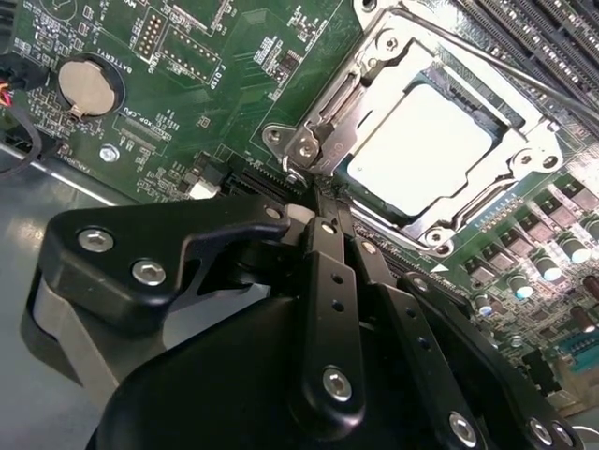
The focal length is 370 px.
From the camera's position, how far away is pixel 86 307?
6.7 cm

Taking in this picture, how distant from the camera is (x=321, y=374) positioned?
0.207 feet

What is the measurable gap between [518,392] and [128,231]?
0.09m

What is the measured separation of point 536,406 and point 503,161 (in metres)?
0.09

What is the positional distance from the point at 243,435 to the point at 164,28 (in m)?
0.13

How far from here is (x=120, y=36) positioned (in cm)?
12.8

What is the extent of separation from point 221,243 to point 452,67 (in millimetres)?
97

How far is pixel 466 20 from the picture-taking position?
0.387 feet

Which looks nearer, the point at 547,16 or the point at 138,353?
the point at 138,353

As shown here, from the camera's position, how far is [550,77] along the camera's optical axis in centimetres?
12.6

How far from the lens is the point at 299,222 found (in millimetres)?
125

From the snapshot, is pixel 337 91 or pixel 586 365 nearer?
pixel 337 91

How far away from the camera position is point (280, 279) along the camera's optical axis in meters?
0.11

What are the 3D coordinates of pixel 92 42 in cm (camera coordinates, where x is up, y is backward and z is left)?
(6.4, -12.9, 7.2)

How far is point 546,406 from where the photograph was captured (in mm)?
85

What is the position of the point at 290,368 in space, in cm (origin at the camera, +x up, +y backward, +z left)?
(-2.7, -6.8, 0.1)

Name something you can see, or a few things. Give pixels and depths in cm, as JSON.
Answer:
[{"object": "coin battery", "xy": [86, 84], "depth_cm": 13.2}, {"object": "thin lever rod", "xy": [506, 65], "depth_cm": 12.5}, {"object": "pale square cpu", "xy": [420, 150], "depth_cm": 13.7}, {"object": "grey metal cpu cover", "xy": [536, 126], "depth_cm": 13.6}]

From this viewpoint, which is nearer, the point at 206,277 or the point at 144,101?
the point at 206,277
